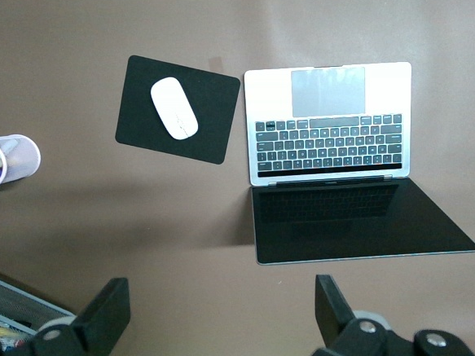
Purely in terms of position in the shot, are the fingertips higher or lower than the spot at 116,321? In the shot, the fingertips appear higher than the spot at 116,321.
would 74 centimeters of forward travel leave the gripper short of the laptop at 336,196 No
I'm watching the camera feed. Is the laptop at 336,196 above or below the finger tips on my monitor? The laptop at 336,196 appears above the finger tips in the picture.
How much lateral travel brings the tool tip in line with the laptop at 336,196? Roughly 17.2 centimeters to the right for the laptop at 336,196.
